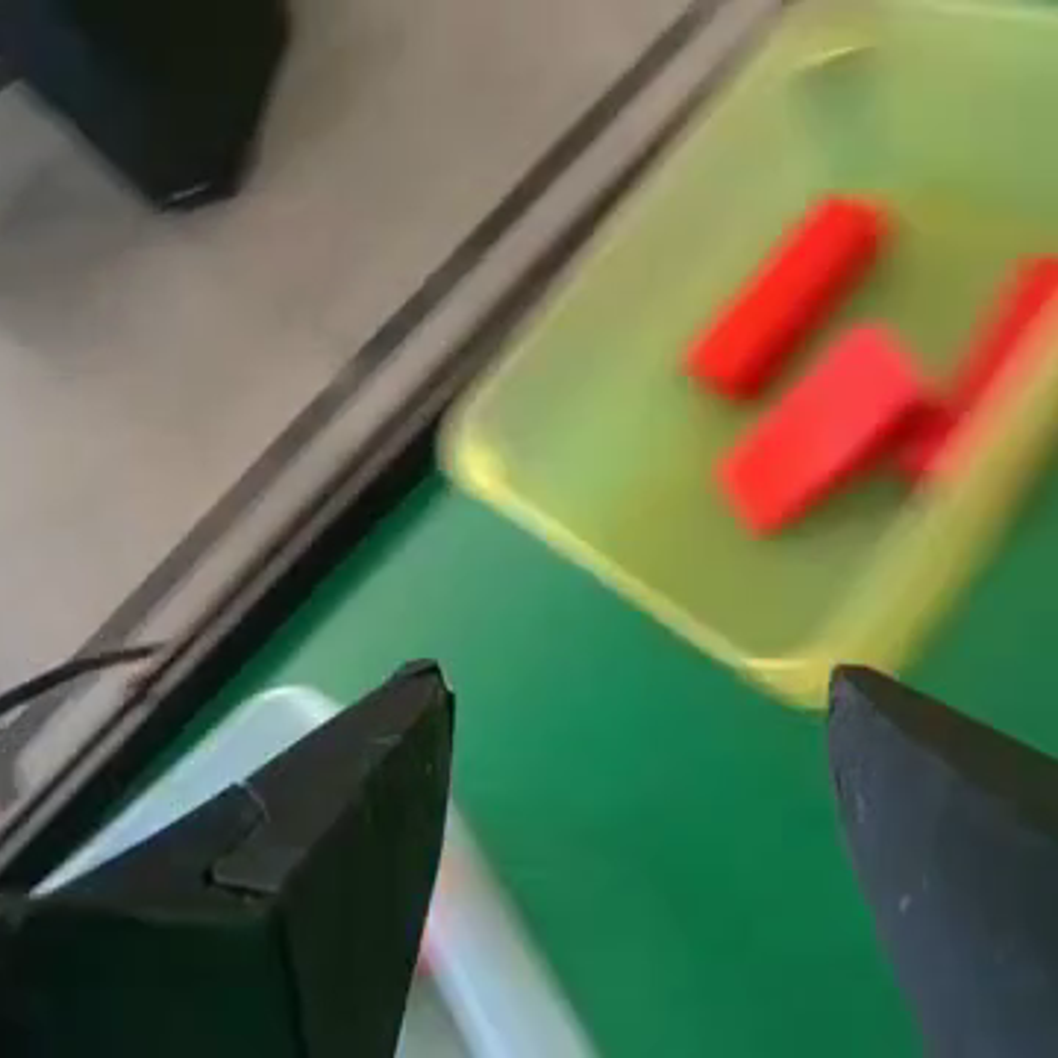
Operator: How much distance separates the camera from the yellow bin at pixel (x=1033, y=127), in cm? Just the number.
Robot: 26.4
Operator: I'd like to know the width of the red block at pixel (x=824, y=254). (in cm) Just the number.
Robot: 2.6
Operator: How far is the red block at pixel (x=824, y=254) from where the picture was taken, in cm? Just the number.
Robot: 29.7
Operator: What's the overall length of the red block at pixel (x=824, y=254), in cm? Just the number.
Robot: 7.7
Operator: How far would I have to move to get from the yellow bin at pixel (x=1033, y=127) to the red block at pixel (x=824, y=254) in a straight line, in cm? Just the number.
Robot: 6.5
